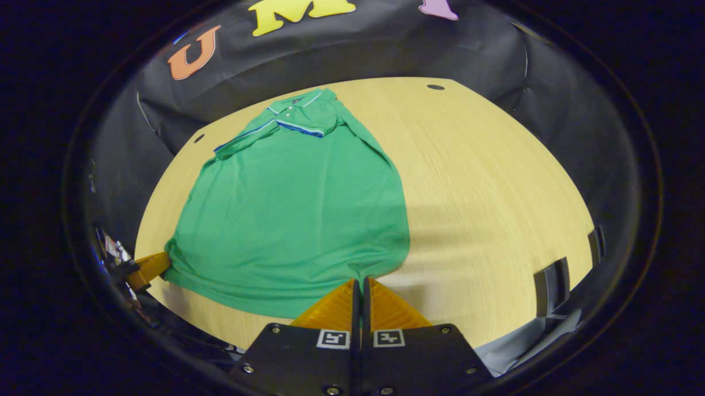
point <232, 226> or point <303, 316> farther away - Point <232, 226>
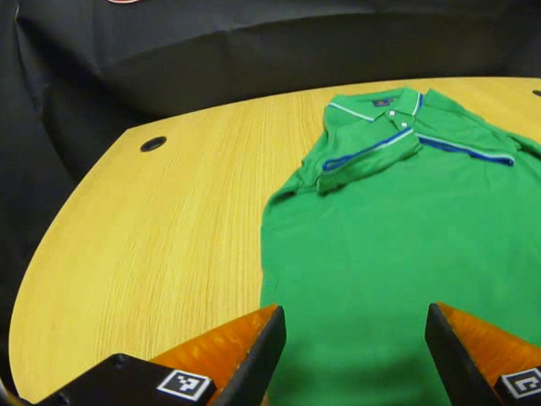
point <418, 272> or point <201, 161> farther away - Point <201, 161>
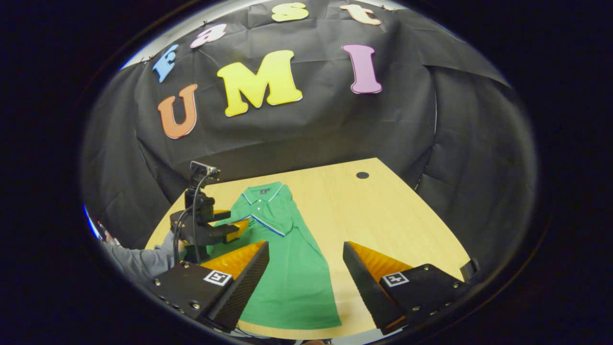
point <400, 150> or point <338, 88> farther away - Point <400, 150>
